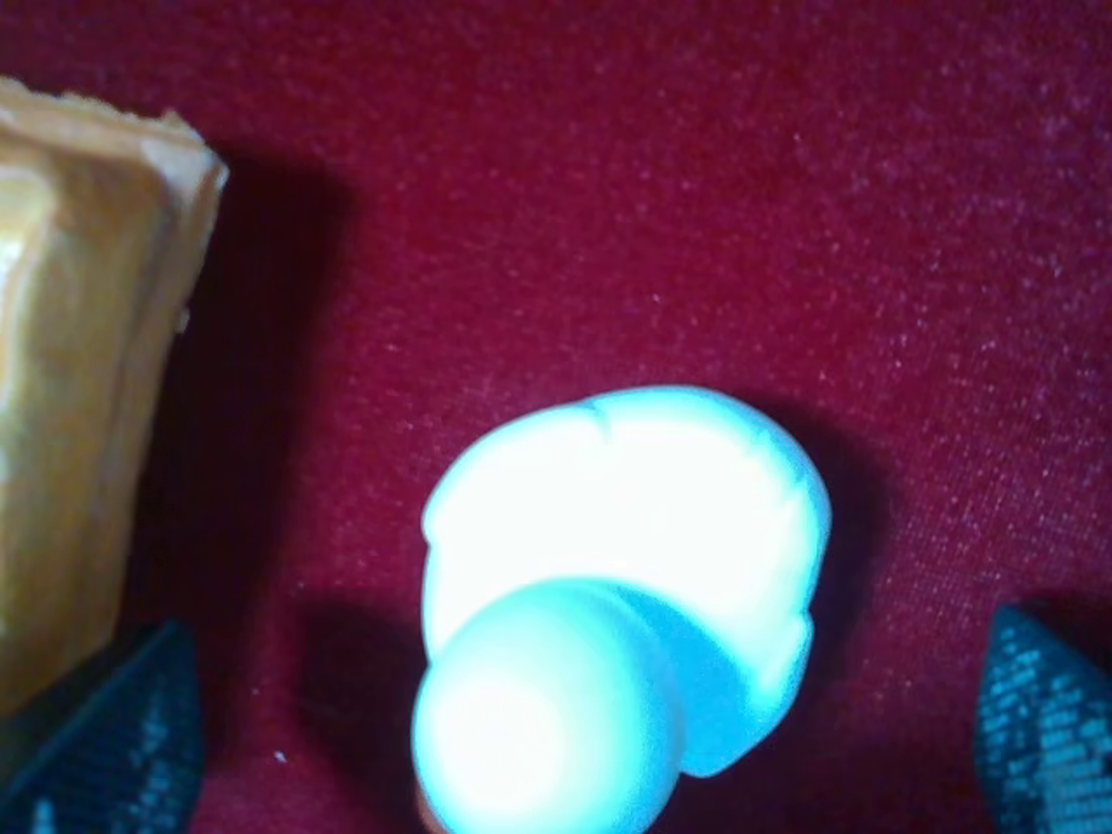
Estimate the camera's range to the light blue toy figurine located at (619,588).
10.8 centimetres
